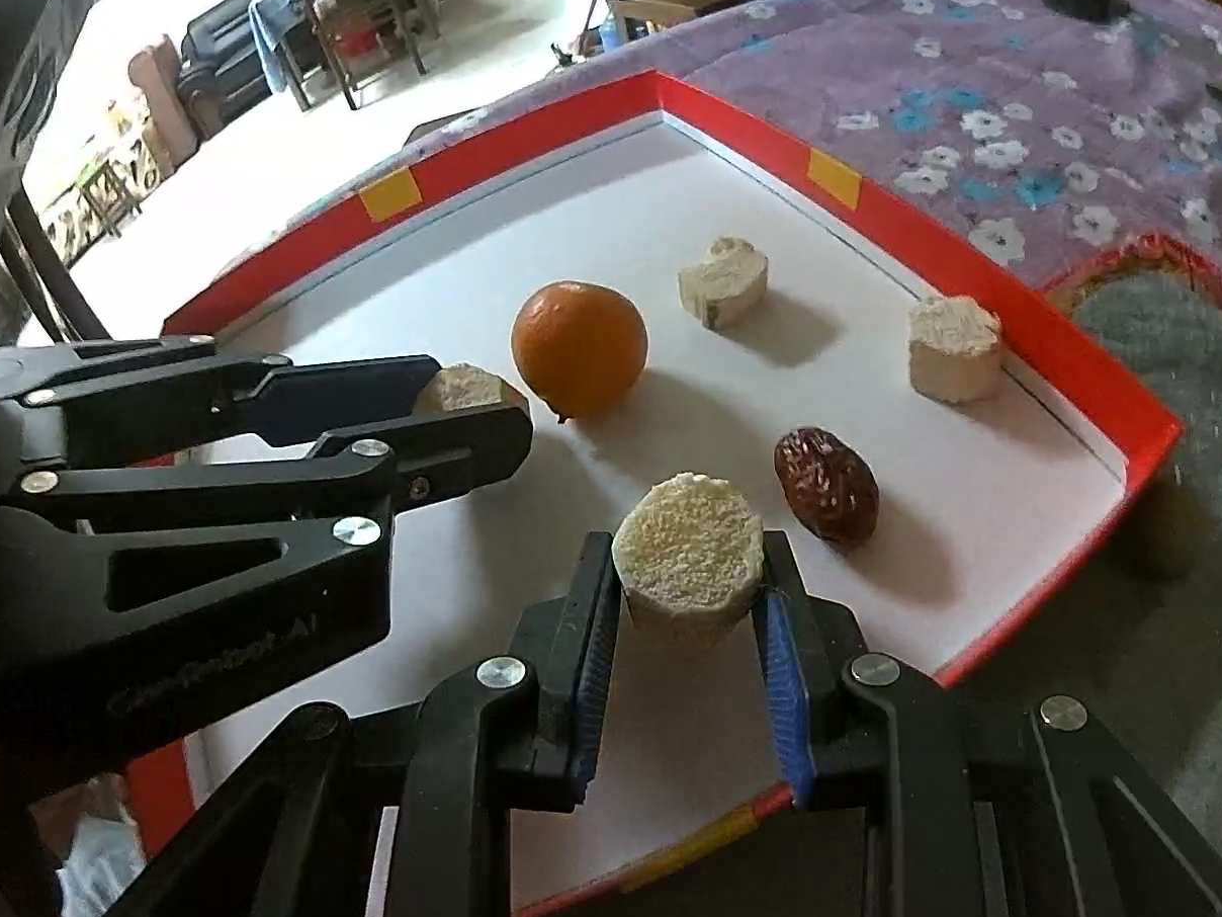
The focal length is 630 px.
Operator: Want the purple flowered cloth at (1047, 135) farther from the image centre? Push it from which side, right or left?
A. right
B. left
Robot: B
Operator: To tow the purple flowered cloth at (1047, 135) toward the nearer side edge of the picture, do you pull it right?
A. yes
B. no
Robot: A
